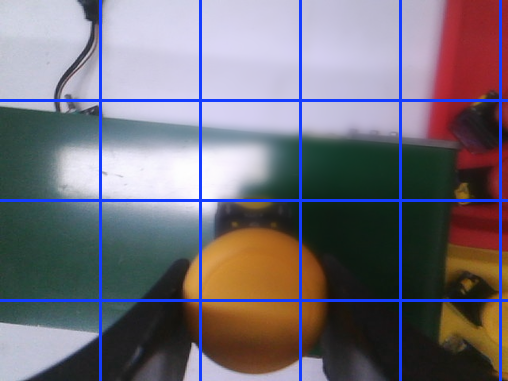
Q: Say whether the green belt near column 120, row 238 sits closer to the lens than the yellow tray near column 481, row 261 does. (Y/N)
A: Y
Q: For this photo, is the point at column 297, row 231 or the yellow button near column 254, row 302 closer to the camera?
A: The yellow button near column 254, row 302
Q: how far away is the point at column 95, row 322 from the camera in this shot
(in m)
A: About 0.268 m
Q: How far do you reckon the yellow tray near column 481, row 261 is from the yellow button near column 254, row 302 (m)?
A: About 0.294 m
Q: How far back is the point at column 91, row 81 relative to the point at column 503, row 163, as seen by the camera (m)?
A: About 0.091 m
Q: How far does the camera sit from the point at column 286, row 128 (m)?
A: About 0.340 m
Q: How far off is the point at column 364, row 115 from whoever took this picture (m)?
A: About 0.337 m
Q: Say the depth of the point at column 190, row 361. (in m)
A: About 0.336 m
